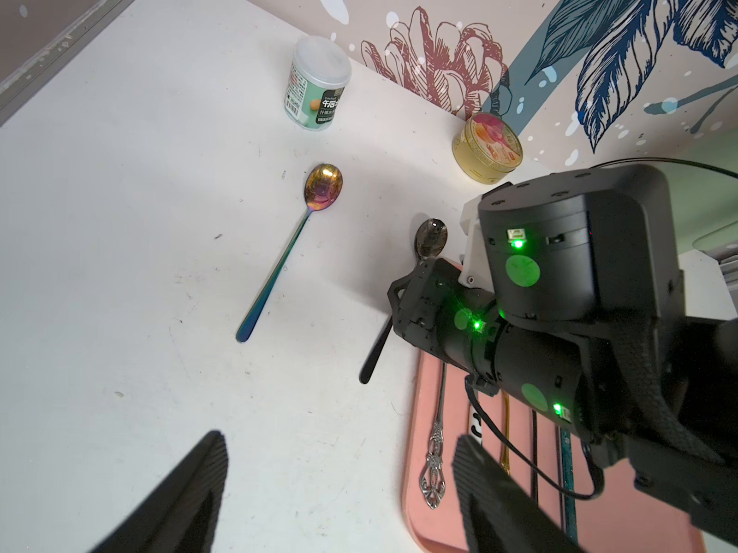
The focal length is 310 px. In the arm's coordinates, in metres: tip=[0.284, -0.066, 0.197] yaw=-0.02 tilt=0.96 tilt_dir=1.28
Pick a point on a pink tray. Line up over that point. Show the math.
Pink tray: at (623, 521)
Going straight down, the gripper lands at: (263, 433)
Error right in the picture ≈ 0.391 m
Error up in the picture ≈ -0.084 m
Picture right, in the arm's axes = (cos(yaw), sin(yaw)) = (cos(-0.02), sin(-0.02)) = (1.000, -0.020)
Picture up, in the arm's axes = (-sin(yaw), cos(yaw)) = (0.020, 1.000)
Move = error right × picture right + error up × picture up = 0.391 × (1.000, -0.020) + (-0.084) × (0.020, 1.000) = (0.389, -0.092) m
Goal = tip + move = (0.284, -0.066) + (0.389, -0.092) = (0.673, -0.158) m
Length of the move = √(0.389² + (-0.092)²) = 0.400 m
Already lined up (within 0.02 m)? 0.400 ≥ 0.02, so no
